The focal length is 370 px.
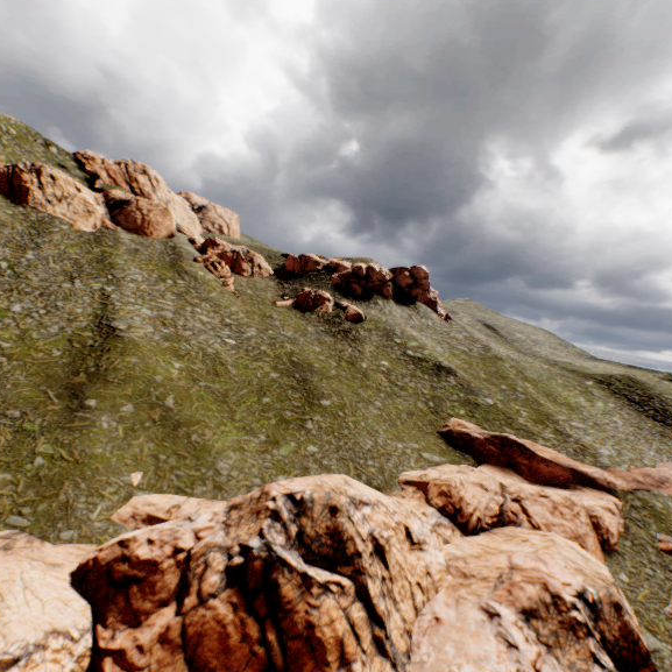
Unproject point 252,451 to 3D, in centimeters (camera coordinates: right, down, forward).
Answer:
(-705, 976, 3126)

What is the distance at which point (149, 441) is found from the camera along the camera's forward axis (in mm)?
28930

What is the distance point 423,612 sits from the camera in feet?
68.8

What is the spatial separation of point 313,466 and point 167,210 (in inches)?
2070

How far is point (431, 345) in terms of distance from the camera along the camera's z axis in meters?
59.8

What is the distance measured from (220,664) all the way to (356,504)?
9673 mm

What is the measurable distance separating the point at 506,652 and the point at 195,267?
184 feet

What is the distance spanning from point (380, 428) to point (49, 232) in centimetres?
4983

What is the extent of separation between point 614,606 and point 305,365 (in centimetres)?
3412

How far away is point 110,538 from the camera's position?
2203 centimetres

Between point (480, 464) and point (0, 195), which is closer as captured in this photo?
point (480, 464)

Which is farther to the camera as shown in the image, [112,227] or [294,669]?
[112,227]

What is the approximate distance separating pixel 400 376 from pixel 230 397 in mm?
22857

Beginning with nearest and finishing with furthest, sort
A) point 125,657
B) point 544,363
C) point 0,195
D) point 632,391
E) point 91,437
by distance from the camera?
point 125,657 < point 91,437 < point 0,195 < point 632,391 < point 544,363

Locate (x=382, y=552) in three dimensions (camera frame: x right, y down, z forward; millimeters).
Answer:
(2671, 12409, 20911)

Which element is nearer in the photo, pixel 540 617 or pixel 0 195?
pixel 540 617

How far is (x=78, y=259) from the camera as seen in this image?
4781 cm

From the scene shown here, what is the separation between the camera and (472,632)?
18899 millimetres

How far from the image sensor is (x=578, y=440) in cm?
4491

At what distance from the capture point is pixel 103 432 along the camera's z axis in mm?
28340

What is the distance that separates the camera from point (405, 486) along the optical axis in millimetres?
31222

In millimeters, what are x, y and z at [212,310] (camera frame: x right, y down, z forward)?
(-16592, -3361, 50605)

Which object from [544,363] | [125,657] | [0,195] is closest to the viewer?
[125,657]
